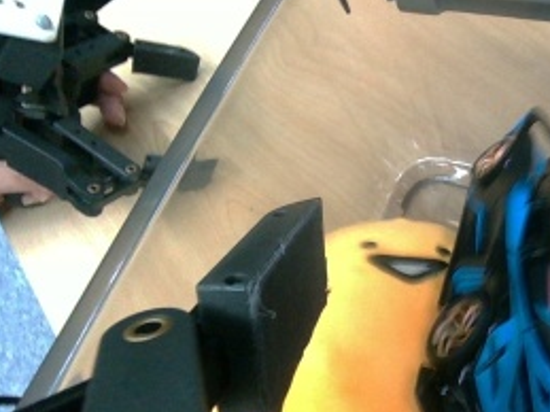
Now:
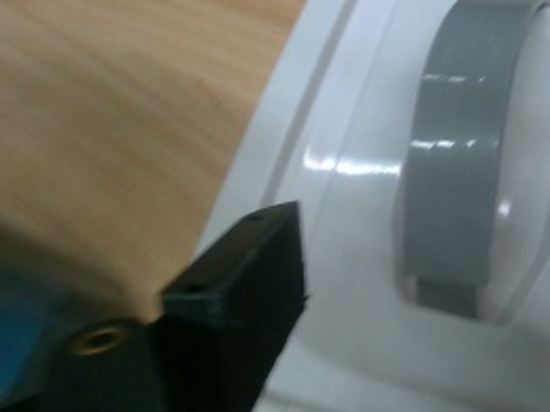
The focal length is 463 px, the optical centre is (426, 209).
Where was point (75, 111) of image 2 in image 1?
[549, 80]
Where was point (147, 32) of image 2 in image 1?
out of view
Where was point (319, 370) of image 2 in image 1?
out of view
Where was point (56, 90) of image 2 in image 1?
[534, 64]
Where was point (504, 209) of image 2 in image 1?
out of view
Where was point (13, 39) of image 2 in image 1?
[500, 25]
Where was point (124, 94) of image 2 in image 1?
out of view
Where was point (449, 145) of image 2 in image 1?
out of view
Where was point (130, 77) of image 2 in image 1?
out of view
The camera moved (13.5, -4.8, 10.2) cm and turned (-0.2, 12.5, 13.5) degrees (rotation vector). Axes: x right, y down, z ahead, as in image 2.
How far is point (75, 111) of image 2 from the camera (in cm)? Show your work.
Match in image 1: (549, 80)
Lens distortion: small
Without the rotation = (549, 80) rotated by (0.2, -12.5, -13.5) degrees = (414, 69)
Shift in x = 414 - 75 = 339 px
Pixels from centre = 414 - 426 = -12 px
Depth = (focal length * move right - pixels from centre * move ahead) / shift = (463 * 13.5 - (-12) * 10.2) / 339 = (6250.5 - (-122.4)) / 339 = 6372.9 / 339 = 18.8 cm
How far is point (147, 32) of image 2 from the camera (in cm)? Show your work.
Match in image 1: out of view, so can't triangulate
Depth by eye ~ 19.8 cm
